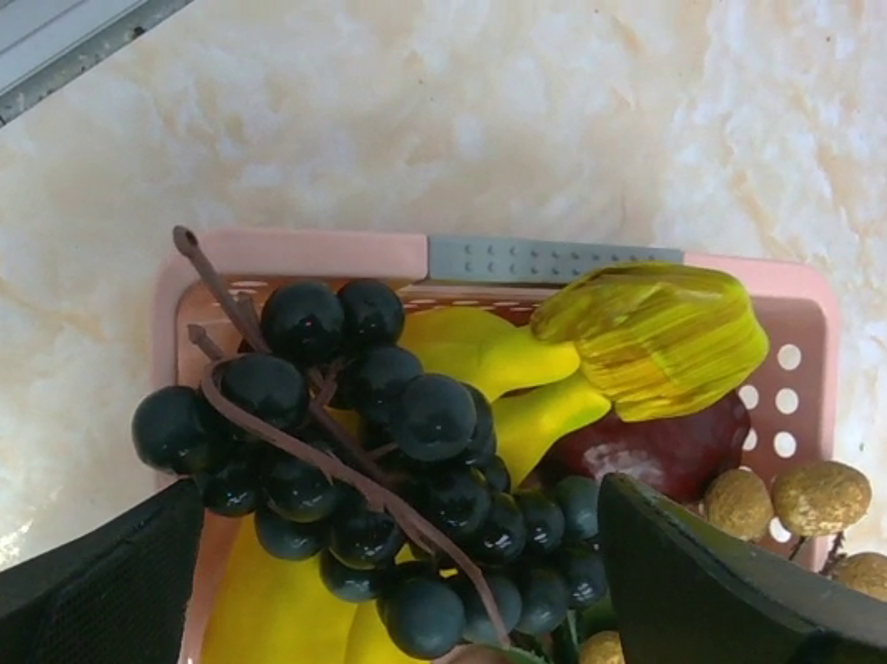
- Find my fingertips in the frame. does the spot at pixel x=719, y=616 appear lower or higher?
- Lower
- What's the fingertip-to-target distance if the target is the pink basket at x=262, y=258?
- About 0.061 m
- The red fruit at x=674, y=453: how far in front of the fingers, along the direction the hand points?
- About 0.049 m
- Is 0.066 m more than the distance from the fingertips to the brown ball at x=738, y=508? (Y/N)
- N
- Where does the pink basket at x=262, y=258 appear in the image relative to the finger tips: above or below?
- Above
